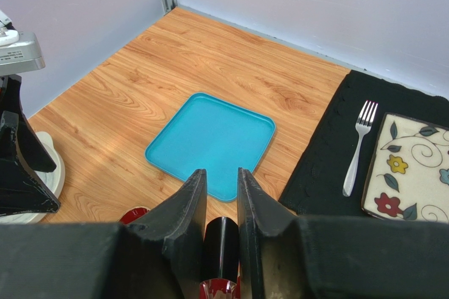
How much reach is still needed along the approach axis to get level with the tray at [215, 137], in mm?
=> 252
